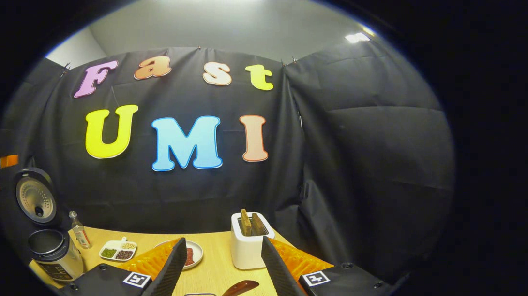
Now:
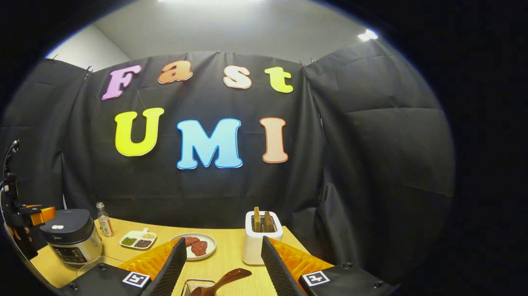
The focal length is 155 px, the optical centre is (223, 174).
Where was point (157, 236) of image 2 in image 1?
[137, 245]
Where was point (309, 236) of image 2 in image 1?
[293, 234]
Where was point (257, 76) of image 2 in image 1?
[238, 73]
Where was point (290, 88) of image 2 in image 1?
[270, 85]
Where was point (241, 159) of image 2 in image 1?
[220, 159]
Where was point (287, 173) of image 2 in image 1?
[268, 172]
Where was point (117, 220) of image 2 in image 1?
[93, 229]
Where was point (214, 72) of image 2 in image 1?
[193, 68]
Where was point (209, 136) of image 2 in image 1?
[186, 135]
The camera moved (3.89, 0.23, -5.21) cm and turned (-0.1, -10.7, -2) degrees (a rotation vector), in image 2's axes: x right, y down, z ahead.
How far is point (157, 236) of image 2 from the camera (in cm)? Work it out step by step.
Same point in image 1: (137, 245)
Lens distortion: too large to triangulate
Estimated depth ~ 66.3 cm
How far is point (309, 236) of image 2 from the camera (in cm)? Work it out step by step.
Same point in image 1: (293, 234)
Lens distortion: too large to triangulate
Estimated depth ~ 85.0 cm
